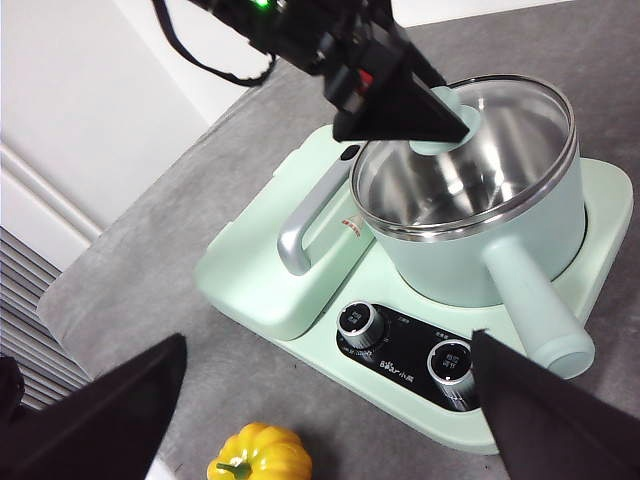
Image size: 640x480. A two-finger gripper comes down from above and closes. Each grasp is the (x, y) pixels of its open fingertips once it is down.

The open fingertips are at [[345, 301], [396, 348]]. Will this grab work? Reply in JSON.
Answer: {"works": true}

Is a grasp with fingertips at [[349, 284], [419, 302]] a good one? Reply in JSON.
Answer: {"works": false, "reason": "misses"}

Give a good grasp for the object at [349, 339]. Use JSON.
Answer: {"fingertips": [[327, 323], [399, 345]]}

